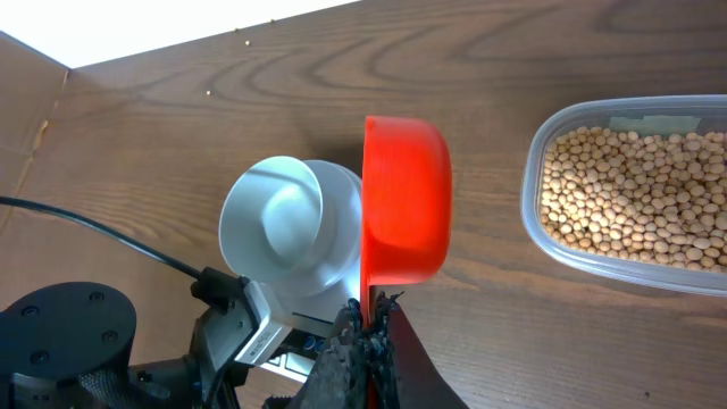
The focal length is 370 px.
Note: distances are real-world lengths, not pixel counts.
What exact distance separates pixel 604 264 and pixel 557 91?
0.183m

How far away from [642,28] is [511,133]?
0.139m

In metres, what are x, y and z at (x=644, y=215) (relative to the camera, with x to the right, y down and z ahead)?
(0.186, 0.008, 0.238)

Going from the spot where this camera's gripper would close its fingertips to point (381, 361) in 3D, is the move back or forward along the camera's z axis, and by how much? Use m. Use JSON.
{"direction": "back", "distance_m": 0.024}

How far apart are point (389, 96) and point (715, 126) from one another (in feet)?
0.914

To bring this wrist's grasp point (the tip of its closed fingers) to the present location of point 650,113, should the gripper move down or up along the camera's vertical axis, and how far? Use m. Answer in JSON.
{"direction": "up", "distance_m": 0.094}

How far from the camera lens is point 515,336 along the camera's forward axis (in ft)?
0.973

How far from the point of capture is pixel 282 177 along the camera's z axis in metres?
0.374

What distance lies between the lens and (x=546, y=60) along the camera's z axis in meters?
0.350

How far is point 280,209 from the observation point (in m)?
0.390

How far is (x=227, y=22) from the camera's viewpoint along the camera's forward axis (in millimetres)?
583

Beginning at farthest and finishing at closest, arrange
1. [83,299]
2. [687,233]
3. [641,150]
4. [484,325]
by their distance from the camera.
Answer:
[484,325] > [641,150] > [687,233] > [83,299]

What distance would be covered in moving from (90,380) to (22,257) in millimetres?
732

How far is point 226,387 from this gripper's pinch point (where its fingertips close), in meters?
0.204

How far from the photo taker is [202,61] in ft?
2.010

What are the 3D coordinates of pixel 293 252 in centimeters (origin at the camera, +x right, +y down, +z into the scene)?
(-6.6, 5.0, 36.9)

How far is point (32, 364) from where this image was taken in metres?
0.165

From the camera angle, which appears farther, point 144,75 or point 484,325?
point 144,75

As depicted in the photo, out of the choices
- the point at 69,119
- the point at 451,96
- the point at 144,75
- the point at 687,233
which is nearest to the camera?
the point at 687,233

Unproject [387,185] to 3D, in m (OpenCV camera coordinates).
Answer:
(0.006, -0.004, 0.084)

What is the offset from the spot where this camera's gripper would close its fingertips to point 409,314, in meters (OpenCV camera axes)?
(0.046, 0.068, 0.244)

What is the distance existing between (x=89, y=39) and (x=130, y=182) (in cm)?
33.8

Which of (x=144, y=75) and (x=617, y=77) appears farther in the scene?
(x=144, y=75)

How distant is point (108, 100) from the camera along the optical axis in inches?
28.59

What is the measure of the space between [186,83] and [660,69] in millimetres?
630

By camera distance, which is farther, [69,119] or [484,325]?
[69,119]

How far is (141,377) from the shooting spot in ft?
0.795
